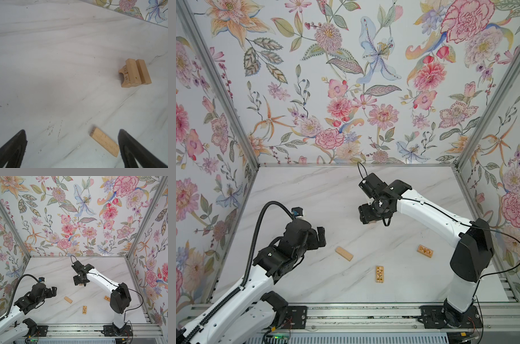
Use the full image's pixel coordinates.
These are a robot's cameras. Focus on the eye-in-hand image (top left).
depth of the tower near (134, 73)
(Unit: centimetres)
27.2

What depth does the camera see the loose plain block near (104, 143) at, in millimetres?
229

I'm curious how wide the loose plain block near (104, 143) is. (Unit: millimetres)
28

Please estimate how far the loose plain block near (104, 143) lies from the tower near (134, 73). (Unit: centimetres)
19.7

